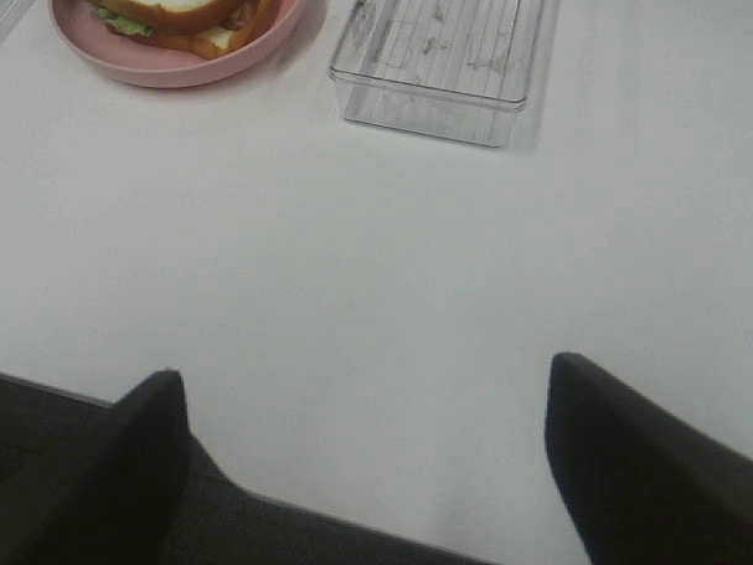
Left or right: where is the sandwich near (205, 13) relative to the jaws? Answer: Confirmed: left.
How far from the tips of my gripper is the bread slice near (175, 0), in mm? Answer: It's 406 millimeters.
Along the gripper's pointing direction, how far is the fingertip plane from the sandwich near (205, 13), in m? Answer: About 0.379 meters.
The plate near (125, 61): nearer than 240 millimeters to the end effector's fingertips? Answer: no
